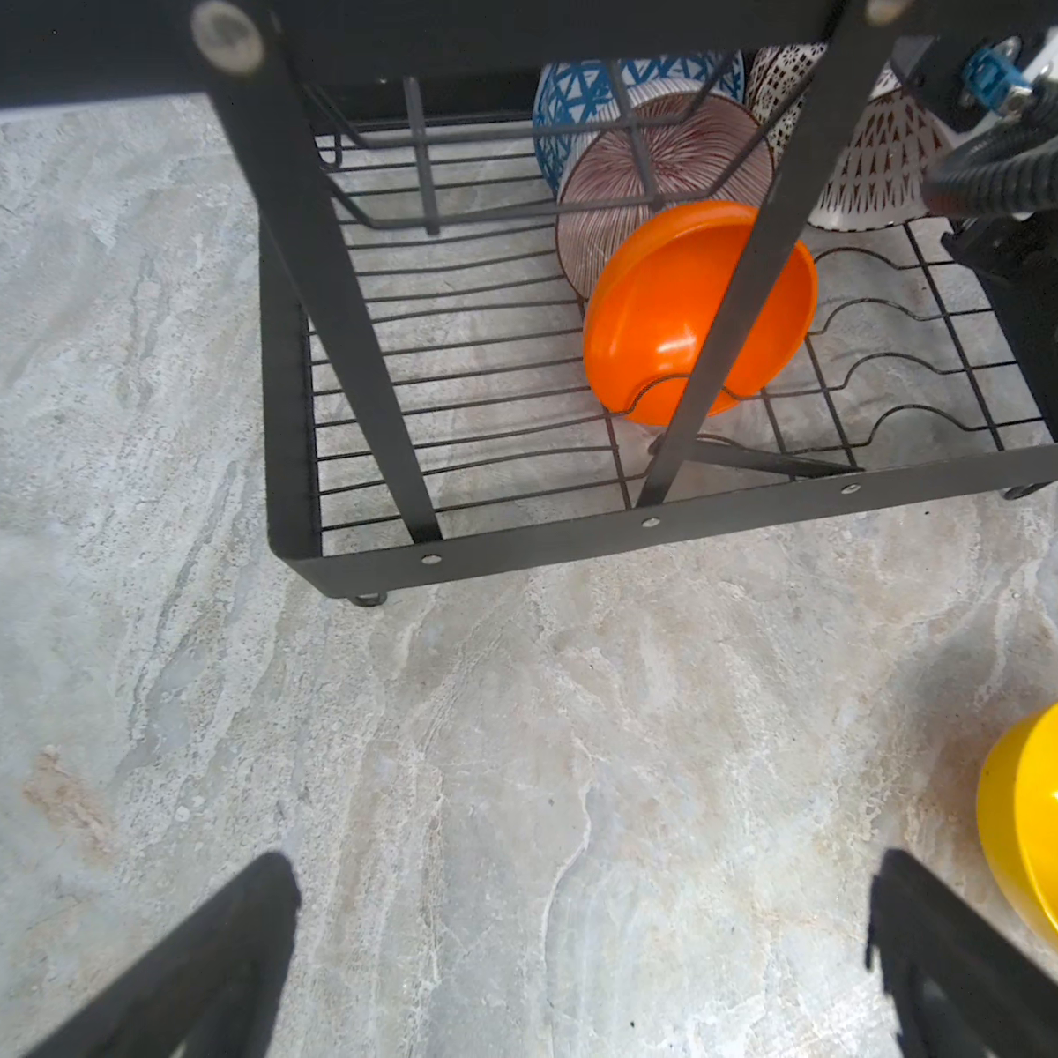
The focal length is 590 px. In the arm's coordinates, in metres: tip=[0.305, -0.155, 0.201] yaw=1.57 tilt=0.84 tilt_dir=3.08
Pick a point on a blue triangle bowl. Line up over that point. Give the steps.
Blue triangle bowl: pixel (577, 100)
Going straight down, the gripper lands at: (550, 825)
Offset right in the image: about 0.007 m
Offset up in the image: about 0.311 m
Image right, in the arm's axes = (cos(yaw), sin(yaw)) = (cos(1.57), sin(1.57)) = (0.001, 1.000)
Image up, in the arm's axes = (-sin(yaw), cos(yaw)) = (-1.000, 0.001)
Move = offset right * image right + offset up * image up = 0.007 * (0.001, 1.000) + 0.311 * (-1.000, 0.001) = (-0.311, 0.007) m
New position = tip + move = (0.305, -0.155) + (-0.311, 0.007) = (-0.006, -0.148) m
Length of the move = sqrt((-0.311)^2 + 0.007^2) = 0.311 m
Already lined up (within 0.02 m)? 0.311 >= 0.02, so no
